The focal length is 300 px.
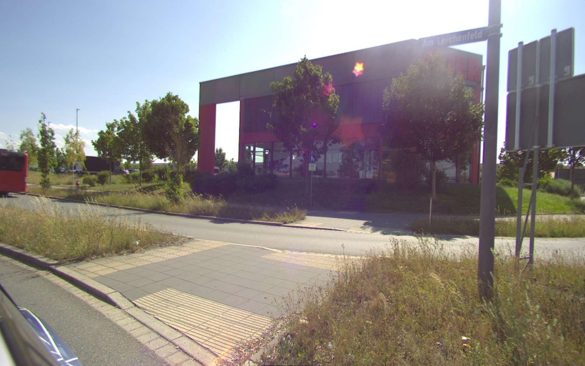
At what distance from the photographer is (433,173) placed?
19808mm

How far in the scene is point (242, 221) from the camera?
12.3 m

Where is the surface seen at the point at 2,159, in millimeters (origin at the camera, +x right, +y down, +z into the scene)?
(-17313, -1305, 18458)

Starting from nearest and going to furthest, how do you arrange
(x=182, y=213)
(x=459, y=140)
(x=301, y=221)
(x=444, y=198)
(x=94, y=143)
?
(x=301, y=221) < (x=182, y=213) < (x=459, y=140) < (x=444, y=198) < (x=94, y=143)

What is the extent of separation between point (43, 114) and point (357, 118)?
2511 cm

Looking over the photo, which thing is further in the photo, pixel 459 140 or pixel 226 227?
pixel 459 140

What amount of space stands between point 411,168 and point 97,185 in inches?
1306

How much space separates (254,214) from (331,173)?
57.4ft

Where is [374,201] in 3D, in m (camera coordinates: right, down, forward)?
(4.98, 1.07, 17.60)

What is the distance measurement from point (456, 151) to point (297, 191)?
10476 mm

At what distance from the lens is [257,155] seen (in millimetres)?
37704

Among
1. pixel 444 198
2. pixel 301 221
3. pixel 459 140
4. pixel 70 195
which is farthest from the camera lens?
pixel 70 195

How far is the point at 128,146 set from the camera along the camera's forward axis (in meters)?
28.9

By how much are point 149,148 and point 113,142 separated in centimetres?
522

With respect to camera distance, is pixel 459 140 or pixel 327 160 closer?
pixel 459 140

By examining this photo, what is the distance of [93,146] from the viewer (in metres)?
31.1

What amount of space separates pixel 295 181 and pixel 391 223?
13338 mm

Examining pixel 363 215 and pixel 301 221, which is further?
pixel 363 215

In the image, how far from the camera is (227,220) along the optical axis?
1264 centimetres

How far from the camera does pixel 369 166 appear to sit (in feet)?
81.4

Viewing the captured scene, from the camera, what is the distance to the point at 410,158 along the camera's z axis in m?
20.3

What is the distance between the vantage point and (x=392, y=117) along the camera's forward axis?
16.4 metres

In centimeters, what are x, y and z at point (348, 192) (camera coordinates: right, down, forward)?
(416, 72, 2098)
